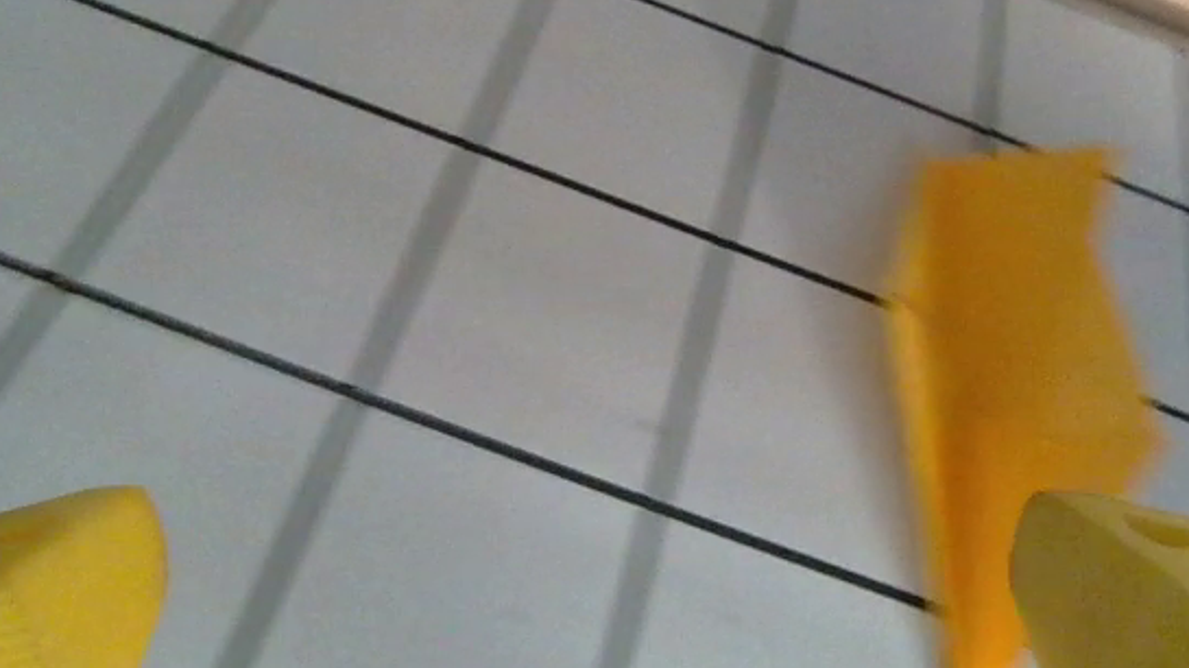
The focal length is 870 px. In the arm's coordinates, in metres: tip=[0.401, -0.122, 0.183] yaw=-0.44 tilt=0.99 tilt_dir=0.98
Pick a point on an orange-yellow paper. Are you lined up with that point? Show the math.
Orange-yellow paper: pixel (1017, 367)
Spot straight below the gripper: (442, 638)
Error right in the picture ≈ 0.188 m
Error up in the picture ≈ 0.084 m
Picture right, in the arm's axes = (cos(yaw), sin(yaw)) = (cos(-0.44), sin(-0.44)) = (0.905, -0.426)
Picture up, in the arm's axes = (-sin(yaw), cos(yaw)) = (0.426, 0.905)
Move = error right × picture right + error up × picture up = 0.188 × (0.905, -0.426) + 0.084 × (0.426, 0.905) = (0.206, -0.004) m
New position = tip + move = (0.401, -0.122) + (0.206, -0.004) = (0.607, -0.126) m
Distance to move = √(0.206² + (-0.004)²) = 0.206 m
Lined up (within 0.02 m)? 0.206 ≥ 0.02, so no
